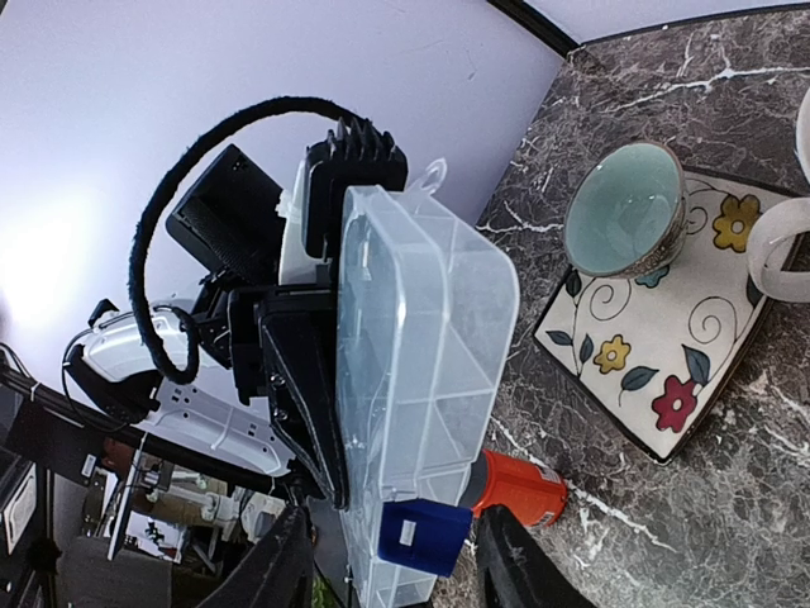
Q1. From the wrist camera view, is the white mug located at (763, 251) on the gripper's left side?
A1. nope

Q2. How far left/right, up/down and in/out from the fingertips is the box located at (424, 367)? Use a full sentence.
A2. The hand-frame displacement from the fingertips to the box located at (424, 367) is 0.2 inches right, 1.8 inches up and 0.0 inches forward.

Q3. In the wrist camera image, does the gripper need to move up or down to point straight at the white mug located at (763, 251)? Use a full sentence.
A3. In the camera picture, the vertical way to aim at the white mug located at (763, 251) is up.

Q4. How much approach distance remains between the fingertips and the white mug located at (763, 251)? Use a full sentence.
A4. The white mug located at (763, 251) lies ahead of the gripper tips, along the gripper axis, by 2.8 inches.

